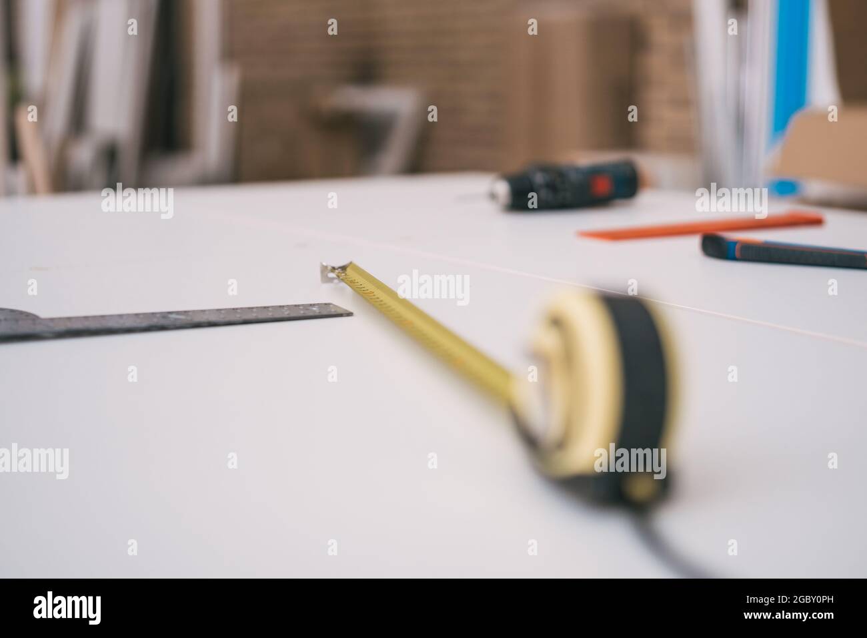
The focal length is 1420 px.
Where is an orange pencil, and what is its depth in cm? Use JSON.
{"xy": [707, 225], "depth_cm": 123.6}
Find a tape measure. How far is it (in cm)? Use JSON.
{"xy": [569, 384], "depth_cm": 62.9}
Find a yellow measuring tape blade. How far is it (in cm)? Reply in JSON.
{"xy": [429, 334], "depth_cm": 77.8}
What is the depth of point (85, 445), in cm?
70.4
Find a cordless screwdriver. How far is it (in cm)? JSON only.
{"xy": [565, 185], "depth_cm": 136.3}
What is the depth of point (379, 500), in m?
0.66
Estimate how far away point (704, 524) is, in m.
0.64
